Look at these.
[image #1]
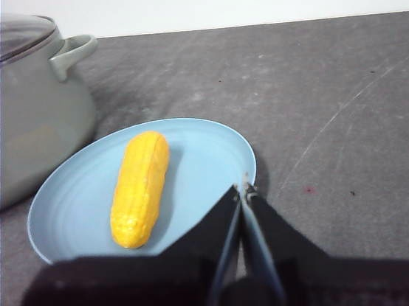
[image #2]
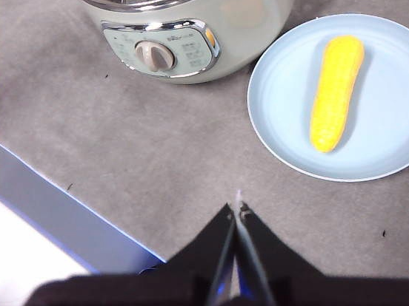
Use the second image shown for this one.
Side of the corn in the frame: right.
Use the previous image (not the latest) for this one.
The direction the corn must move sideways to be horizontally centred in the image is right.
